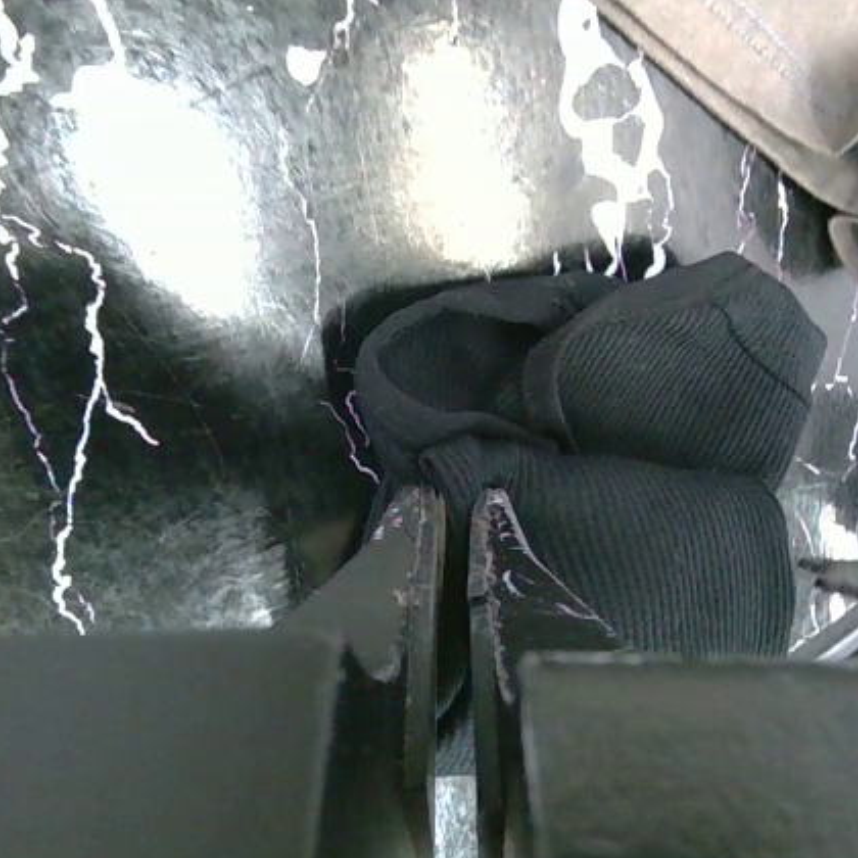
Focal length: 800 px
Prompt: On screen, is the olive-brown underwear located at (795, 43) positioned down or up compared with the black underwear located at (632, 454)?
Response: Up.

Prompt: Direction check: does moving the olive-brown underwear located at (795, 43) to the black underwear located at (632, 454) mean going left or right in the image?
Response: Left.

